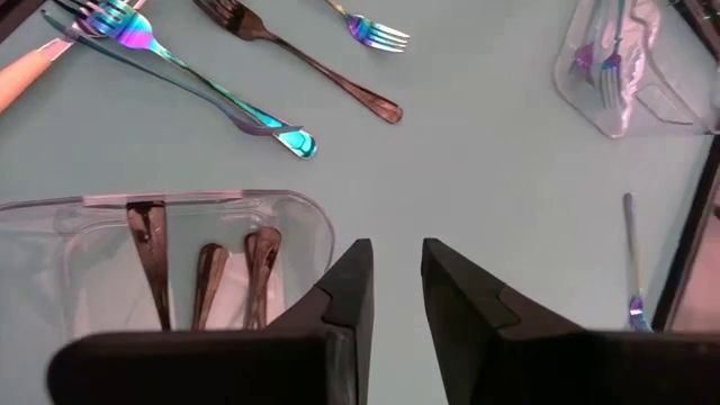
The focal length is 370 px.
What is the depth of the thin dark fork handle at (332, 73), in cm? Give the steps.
Real size ≈ 13.3 cm
Edge pixels: (273, 34), (400, 118)
Size in pixels = √((400 − 273)² + (118 − 34)²) = 152 px
Depth = focal length × real size ÷ size in pixels = 370 × 13.3 ÷ 152 = 32.4 cm
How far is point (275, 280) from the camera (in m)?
0.297
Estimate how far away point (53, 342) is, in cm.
23.9
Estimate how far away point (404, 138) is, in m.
0.348
